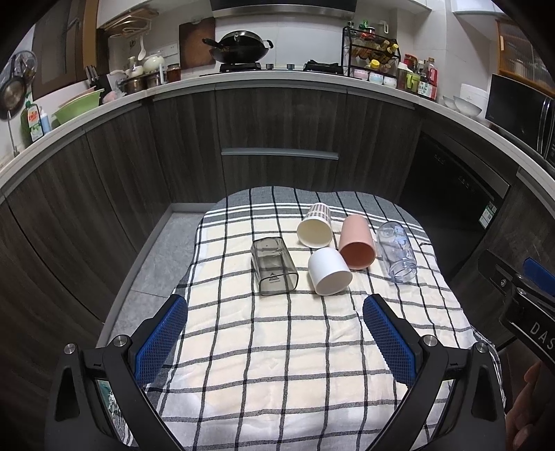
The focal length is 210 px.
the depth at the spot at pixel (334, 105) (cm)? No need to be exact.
80 centimeters
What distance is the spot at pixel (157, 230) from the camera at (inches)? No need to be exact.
44 inches
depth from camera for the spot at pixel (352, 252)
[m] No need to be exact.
0.40 meters
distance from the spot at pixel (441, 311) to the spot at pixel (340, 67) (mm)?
1145 millimeters
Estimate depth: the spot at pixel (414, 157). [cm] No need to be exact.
87 centimeters
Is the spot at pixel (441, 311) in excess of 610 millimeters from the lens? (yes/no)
No
